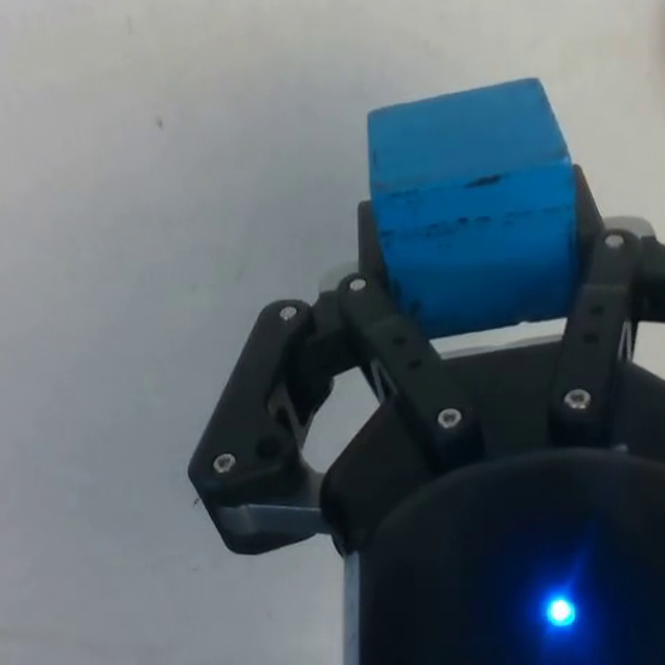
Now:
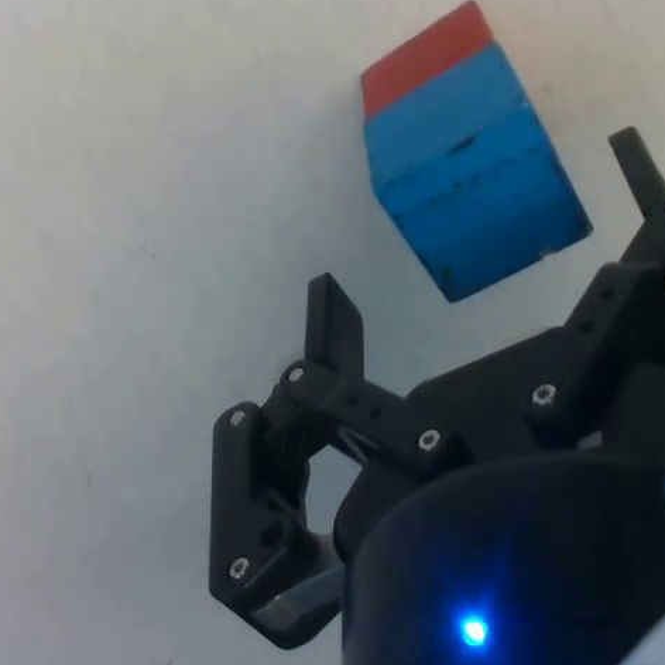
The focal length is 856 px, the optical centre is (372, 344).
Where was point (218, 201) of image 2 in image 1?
[518, 21]
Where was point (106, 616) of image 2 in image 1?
[173, 423]
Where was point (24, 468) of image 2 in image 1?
[188, 237]
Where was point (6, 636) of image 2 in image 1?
[60, 417]
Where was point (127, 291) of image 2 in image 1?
[388, 84]
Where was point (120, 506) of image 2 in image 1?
[255, 307]
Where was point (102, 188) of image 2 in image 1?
out of view
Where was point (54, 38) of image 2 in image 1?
out of view
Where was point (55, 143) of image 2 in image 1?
out of view
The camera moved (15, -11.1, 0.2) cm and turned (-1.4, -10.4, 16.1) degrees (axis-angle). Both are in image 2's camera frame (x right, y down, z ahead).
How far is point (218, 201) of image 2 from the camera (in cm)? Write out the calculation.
Same point in image 1: (518, 21)
Lens distortion: small
Without the rotation = (518, 21) rotated by (1.4, 10.4, -16.1) degrees = (579, -68)
Shift in x = 579 - 218 = 361 px
Pixels from centre = 579 - 372 = 207 px
Depth = (focal length * move right - pixels from centre * move ahead) / shift = (856 * 15 - 207 * 0.2) / 361 = (12840 - 41.4) / 361 = 12798.6 / 361 = 35.5 cm
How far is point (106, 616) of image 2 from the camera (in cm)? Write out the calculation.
Same point in image 1: (173, 423)
Lens distortion: small
Without the rotation = (173, 423) rotated by (1.4, 10.4, -16.1) degrees = (356, 430)
Shift in x = 356 - 106 = 250 px
Pixels from centre = 356 - 372 = -16 px
Depth = (focal length * move right - pixels from centre * move ahead) / shift = (856 * 15 - (-16) * 0.2) / 250 = (12840 - (-3.2)) / 250 = 12843.2 / 250 = 51.4 cm
